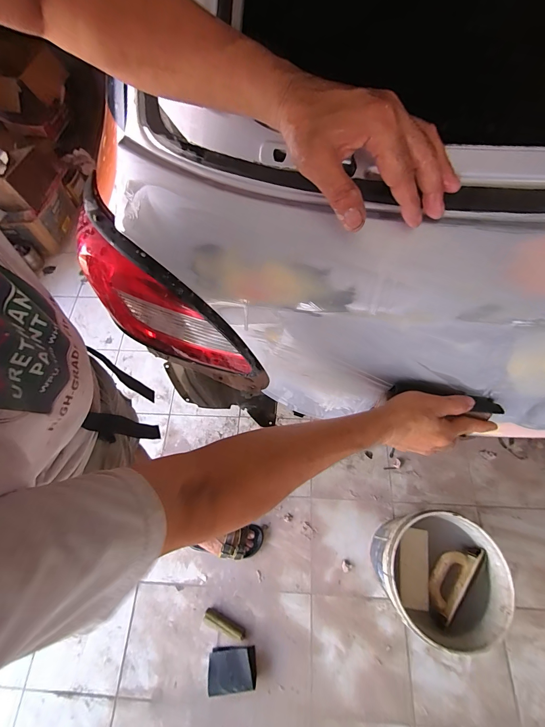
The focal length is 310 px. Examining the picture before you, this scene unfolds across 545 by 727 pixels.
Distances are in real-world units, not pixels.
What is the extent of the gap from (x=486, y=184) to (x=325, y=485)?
1.07 meters

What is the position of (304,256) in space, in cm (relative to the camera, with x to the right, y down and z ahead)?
(3.4, -11.4, 33.6)

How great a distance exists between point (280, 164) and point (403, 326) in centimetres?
21.5

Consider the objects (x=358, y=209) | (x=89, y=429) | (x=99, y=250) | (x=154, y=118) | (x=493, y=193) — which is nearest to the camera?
(x=358, y=209)

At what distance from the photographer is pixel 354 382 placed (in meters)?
0.43

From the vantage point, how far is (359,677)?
0.94 metres

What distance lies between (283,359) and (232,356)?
4.08 inches

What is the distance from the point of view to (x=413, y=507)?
113.0cm

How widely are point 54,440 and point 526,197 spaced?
0.56 meters

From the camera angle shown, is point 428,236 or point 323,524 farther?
point 323,524

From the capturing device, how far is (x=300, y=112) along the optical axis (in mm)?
255

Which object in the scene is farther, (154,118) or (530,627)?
(530,627)

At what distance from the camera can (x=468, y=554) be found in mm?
861

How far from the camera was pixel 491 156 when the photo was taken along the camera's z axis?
28.6 cm

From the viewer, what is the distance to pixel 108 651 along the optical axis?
98.2 cm

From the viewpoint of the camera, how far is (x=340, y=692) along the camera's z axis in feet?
3.03

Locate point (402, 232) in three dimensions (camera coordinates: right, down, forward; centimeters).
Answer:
(13.0, -13.0, 31.4)

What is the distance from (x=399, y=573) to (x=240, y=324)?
86.4cm

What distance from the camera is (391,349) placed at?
1.240 feet

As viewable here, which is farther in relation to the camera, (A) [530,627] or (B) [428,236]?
(A) [530,627]

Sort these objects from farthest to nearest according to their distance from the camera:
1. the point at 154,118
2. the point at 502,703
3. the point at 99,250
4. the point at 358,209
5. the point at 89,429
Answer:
the point at 502,703 → the point at 89,429 → the point at 99,250 → the point at 154,118 → the point at 358,209

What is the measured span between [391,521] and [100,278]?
1145 millimetres

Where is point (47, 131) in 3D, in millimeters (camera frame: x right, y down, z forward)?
(-1266, -1301, 1766)
